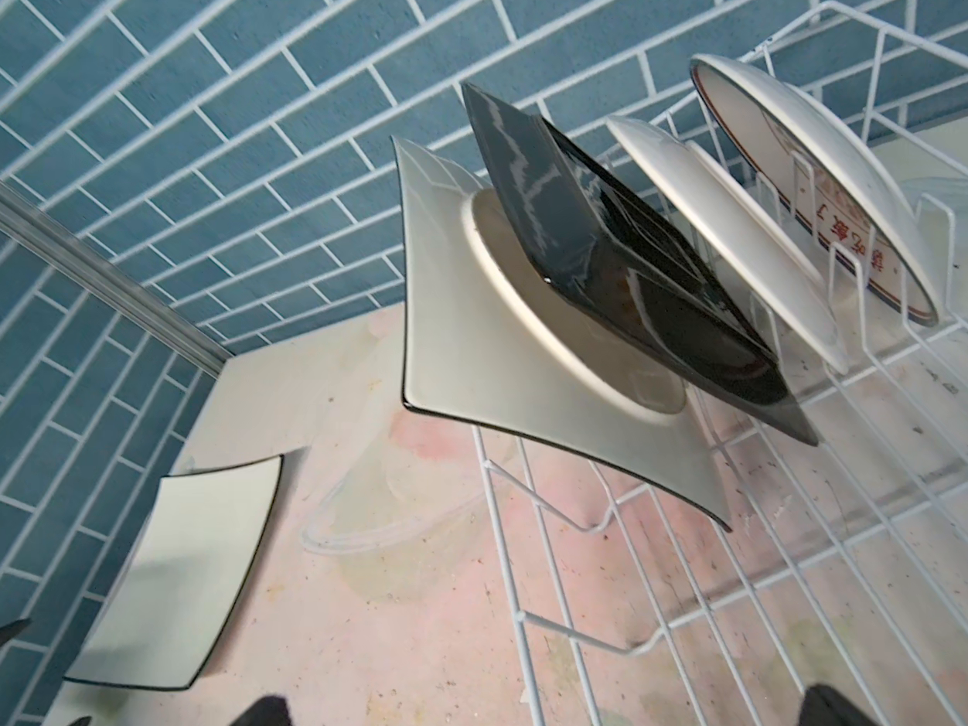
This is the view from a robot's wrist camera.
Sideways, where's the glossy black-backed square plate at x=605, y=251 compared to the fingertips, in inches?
right by 1.3 in
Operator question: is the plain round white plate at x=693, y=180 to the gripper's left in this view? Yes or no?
no
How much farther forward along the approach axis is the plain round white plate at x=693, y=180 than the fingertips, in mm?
211 mm
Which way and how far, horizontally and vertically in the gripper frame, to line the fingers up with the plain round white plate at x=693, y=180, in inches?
right by 3.1 in and up by 2.8 in
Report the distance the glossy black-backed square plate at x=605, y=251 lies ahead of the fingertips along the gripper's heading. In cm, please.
17.1 cm
